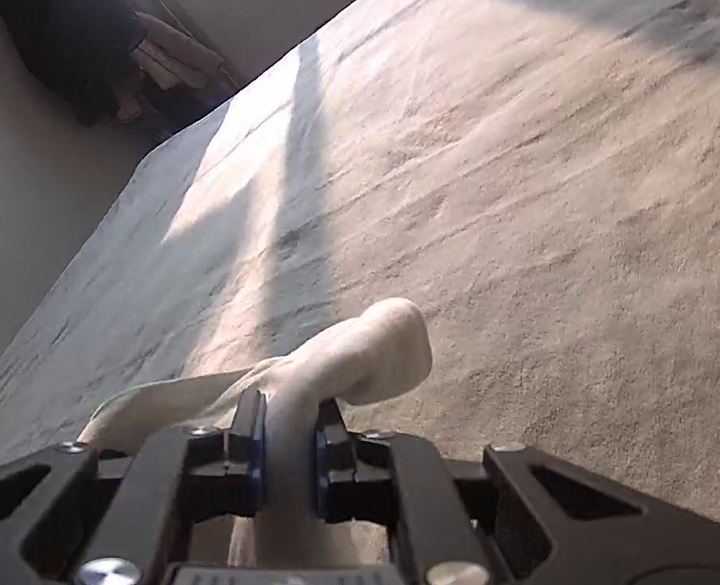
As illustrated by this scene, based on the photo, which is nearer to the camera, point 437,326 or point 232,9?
point 437,326

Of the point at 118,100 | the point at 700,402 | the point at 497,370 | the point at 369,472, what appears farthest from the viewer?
the point at 118,100

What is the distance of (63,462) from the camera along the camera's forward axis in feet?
0.26

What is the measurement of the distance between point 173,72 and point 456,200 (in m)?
2.46

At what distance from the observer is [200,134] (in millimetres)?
1528

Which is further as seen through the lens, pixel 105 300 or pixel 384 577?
pixel 105 300

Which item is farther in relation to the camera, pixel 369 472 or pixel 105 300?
pixel 105 300

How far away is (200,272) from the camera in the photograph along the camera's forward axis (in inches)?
24.55

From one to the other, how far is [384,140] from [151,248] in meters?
0.52

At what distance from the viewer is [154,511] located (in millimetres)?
69

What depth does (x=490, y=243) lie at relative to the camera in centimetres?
30.7

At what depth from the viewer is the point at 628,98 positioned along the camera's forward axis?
30.4 cm

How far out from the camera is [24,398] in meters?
0.81

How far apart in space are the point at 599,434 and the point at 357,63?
2.538 ft

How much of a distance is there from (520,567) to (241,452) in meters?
0.05

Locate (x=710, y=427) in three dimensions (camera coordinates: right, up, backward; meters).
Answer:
(0.107, -0.041, -0.155)

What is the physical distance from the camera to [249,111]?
1242 mm

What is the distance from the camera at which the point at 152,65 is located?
2417 mm

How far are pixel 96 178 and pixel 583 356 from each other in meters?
2.61

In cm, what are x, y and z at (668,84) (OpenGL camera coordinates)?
(17.5, 11.1, -28.5)

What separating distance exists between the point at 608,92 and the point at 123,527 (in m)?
0.35

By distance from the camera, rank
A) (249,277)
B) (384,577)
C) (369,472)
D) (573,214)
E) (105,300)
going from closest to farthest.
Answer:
1. (384,577)
2. (369,472)
3. (573,214)
4. (249,277)
5. (105,300)

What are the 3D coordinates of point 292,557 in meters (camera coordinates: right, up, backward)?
(-0.013, -0.058, -0.120)
